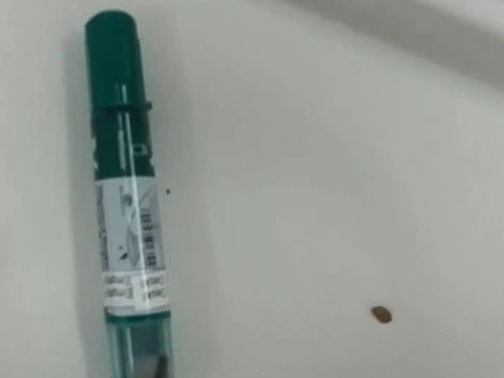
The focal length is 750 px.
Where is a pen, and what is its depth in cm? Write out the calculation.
Location: (138, 306)
Opposite edges: (96, 196), (157, 190)
Apparent size = sqrt((157 - 96)**2 + (196 - 190)**2) = 61 px
Physical size ~ 2.0 cm
Depth = focal length * physical size / apparent size = 750 * 2.0 / 61 = 24.6 cm
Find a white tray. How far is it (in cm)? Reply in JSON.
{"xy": [434, 160], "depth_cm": 27.7}
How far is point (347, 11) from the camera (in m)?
0.271
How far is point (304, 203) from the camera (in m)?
0.274
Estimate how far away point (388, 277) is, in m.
0.278
